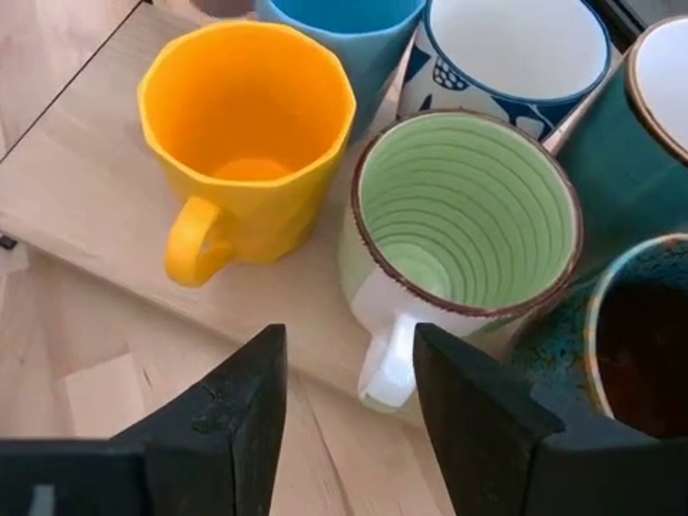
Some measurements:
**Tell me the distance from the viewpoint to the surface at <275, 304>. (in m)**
0.268 m

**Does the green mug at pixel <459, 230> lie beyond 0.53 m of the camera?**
no

